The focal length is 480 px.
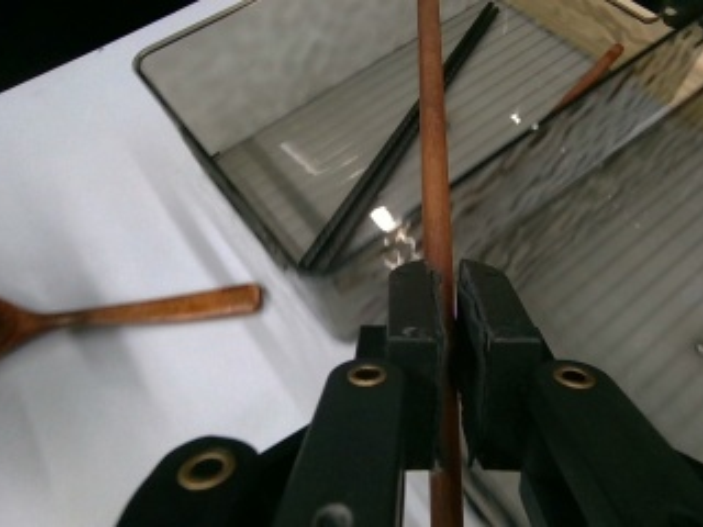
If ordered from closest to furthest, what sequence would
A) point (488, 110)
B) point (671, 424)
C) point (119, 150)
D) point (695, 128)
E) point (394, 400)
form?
point (394, 400) → point (671, 424) → point (695, 128) → point (488, 110) → point (119, 150)

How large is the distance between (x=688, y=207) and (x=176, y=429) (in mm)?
280

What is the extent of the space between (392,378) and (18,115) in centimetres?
37.3

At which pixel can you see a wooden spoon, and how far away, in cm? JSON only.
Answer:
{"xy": [95, 315], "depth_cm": 24.8}

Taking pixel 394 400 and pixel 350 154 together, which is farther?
pixel 350 154

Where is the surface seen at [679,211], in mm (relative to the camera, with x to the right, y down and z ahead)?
(175, -28, 238)

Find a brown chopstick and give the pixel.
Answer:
[433,132]

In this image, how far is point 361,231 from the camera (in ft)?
0.850

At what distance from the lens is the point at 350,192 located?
27.0 cm

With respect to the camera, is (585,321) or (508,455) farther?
(585,321)

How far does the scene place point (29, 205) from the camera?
0.986 feet

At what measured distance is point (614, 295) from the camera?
221 mm

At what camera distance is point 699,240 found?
228mm

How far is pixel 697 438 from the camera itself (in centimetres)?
18.7

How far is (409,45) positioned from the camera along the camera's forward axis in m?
0.323

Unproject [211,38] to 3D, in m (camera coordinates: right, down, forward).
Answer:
(-0.070, -0.113, 0.247)

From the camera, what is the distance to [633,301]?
0.718ft

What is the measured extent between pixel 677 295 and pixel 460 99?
0.167m

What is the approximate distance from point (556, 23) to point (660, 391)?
0.249 metres
